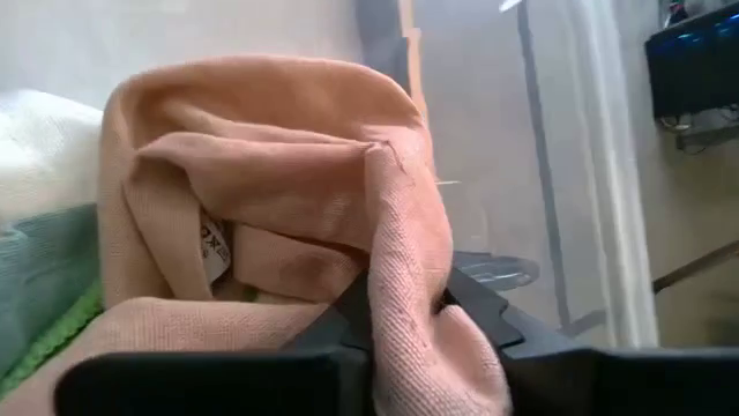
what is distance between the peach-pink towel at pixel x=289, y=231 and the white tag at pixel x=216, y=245 ~0.8 inches.
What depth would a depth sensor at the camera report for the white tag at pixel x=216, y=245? ~4.1 inches.
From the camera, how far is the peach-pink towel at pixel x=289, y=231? ~4.1 inches.
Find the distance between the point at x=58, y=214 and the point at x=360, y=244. ~3.5 inches.
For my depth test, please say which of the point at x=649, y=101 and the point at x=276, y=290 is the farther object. The point at x=649, y=101.
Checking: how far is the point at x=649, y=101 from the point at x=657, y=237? ~30.2 inches.
